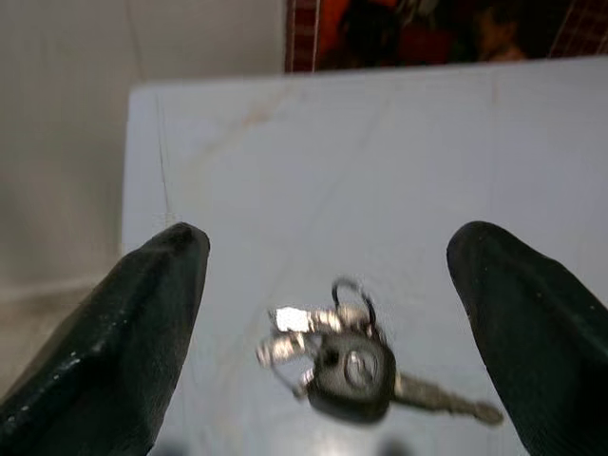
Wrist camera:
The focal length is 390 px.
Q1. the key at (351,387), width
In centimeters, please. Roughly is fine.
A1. 3

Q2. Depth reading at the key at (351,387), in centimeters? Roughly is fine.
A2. 15

